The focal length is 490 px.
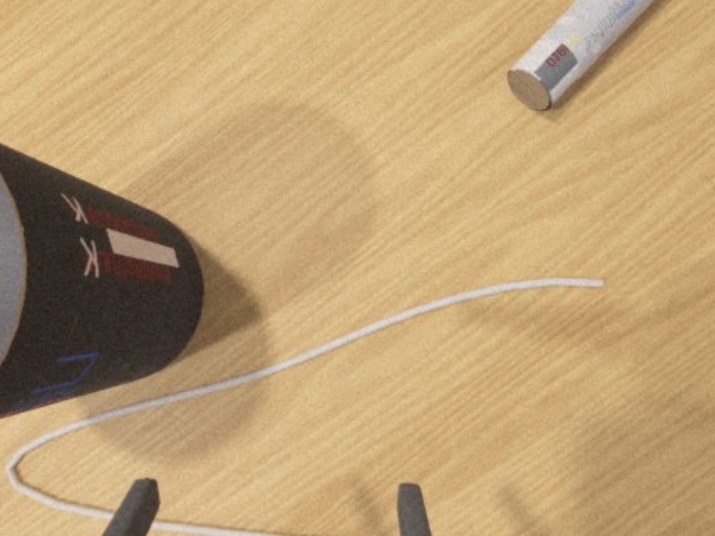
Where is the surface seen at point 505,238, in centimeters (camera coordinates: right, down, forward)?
(5.9, -1.1, 19.8)

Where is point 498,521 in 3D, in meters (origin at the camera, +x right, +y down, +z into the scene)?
(0.055, 0.099, 0.188)

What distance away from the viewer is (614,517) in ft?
0.612

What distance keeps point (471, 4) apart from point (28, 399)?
210 mm

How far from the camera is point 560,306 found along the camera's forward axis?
194 millimetres

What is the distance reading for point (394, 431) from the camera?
0.193 meters

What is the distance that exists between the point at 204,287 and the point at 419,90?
12.0 cm

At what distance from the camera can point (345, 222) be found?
0.660 ft

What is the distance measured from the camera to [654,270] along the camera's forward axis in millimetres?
194

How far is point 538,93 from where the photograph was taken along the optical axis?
0.189 metres

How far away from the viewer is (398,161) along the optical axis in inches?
7.98

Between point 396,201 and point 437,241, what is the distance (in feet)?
0.076

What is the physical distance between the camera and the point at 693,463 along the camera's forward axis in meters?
0.187

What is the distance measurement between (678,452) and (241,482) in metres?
0.170
